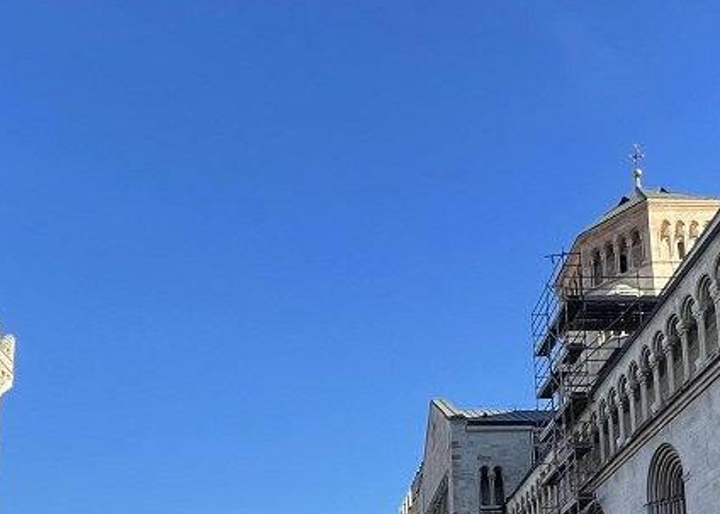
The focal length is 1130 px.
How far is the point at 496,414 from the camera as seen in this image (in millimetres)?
48025

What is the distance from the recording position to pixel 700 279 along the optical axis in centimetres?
2252

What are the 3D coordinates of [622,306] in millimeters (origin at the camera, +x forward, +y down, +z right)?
(33410, 1468, 7884)

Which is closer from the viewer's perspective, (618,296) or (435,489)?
(618,296)

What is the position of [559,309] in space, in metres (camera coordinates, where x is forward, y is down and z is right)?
(33.19, 1.56, 5.93)

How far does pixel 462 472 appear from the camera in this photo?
45564mm

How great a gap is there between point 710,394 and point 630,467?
19.4ft

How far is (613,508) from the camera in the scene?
1128 inches

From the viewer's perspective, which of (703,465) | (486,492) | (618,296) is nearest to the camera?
(703,465)

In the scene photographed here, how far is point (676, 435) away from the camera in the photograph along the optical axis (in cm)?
2370

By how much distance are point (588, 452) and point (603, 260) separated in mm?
16434

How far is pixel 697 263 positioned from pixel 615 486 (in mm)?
8248

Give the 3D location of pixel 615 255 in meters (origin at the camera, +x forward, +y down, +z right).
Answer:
(46.22, -0.09, 10.60)

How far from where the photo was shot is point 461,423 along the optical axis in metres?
46.0

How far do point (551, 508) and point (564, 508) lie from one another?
263 centimetres

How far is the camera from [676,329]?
24.0 m

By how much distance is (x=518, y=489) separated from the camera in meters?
42.2

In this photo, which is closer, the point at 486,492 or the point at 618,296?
the point at 618,296

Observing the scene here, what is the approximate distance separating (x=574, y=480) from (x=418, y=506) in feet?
127

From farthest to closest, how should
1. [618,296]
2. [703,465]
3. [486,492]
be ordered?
[486,492] > [618,296] > [703,465]

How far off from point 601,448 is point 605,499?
1.43m

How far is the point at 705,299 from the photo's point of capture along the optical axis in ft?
73.5
